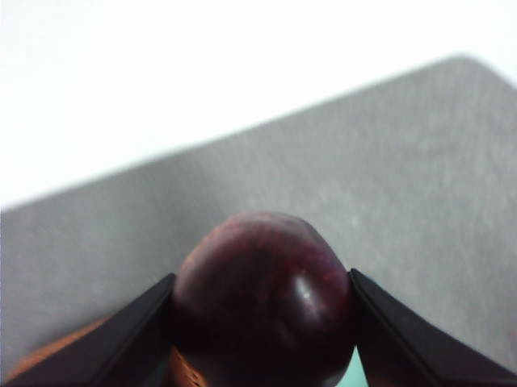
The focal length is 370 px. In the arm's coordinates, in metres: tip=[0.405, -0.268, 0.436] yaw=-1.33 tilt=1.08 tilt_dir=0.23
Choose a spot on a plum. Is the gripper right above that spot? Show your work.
Plum: pixel (262, 302)
Spot straight below the gripper: (267, 282)
Gap right in the image ≈ -0.002 m
Gap up in the image ≈ -0.021 m
Image right, in the arm's axes = (cos(yaw), sin(yaw)) = (cos(-1.33), sin(-1.33)) = (0.238, -0.971)
Image up, in the arm's axes = (-sin(yaw), cos(yaw)) = (0.971, 0.238)
Move = gap right × image right + gap up × image up = -0.002 × (0.238, -0.971) + (-0.021) × (0.971, 0.238) = (-0.021, -0.003) m
New position = tip + move = (0.405, -0.268) + (-0.021, -0.003) = (0.384, -0.271) m
Length of the move = √((-0.021)² + (-0.003)²) = 0.021 m
Lined up (within 0.02 m)? 0.021 ≥ 0.02, so no
